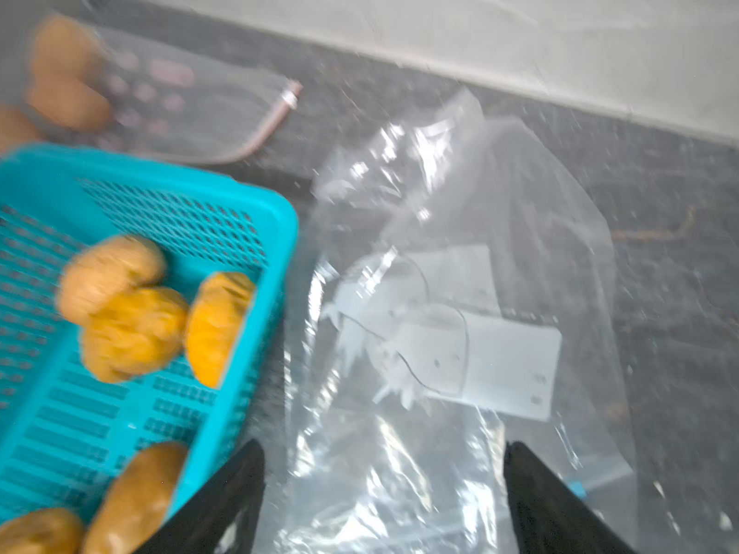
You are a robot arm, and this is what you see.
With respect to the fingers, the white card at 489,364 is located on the right.
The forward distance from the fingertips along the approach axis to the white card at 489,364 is 6.2 inches.
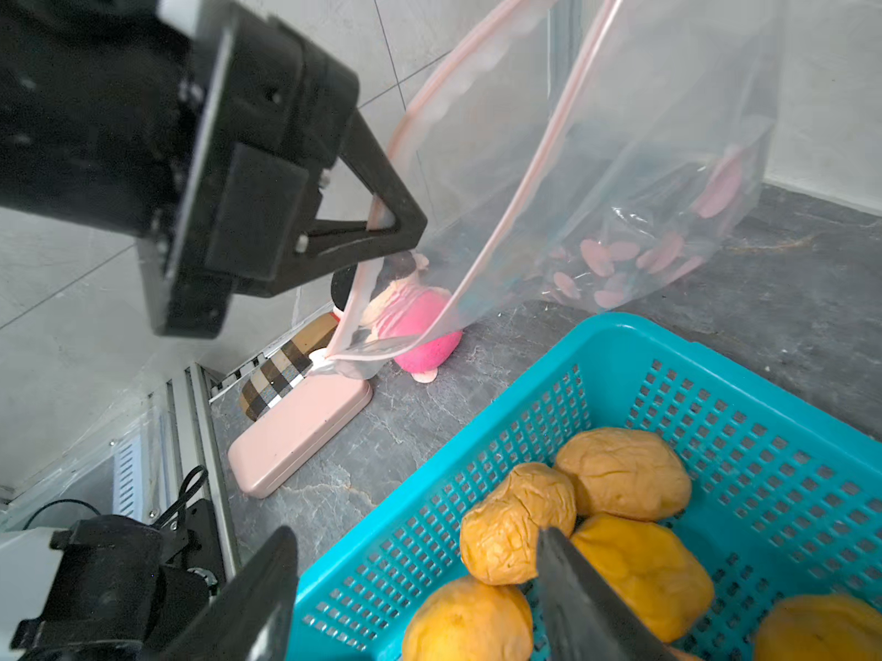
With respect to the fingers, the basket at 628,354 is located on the right.
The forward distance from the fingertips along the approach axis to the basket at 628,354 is 6.8 inches.
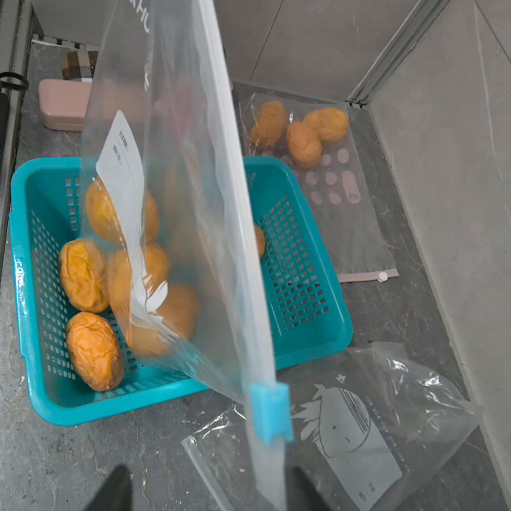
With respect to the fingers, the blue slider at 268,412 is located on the right.
